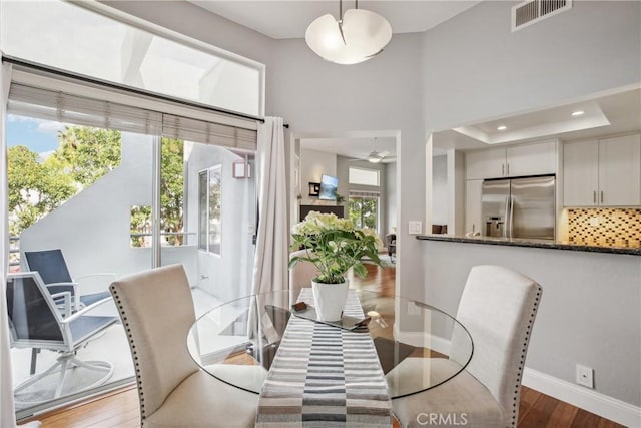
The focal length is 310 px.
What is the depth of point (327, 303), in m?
1.45
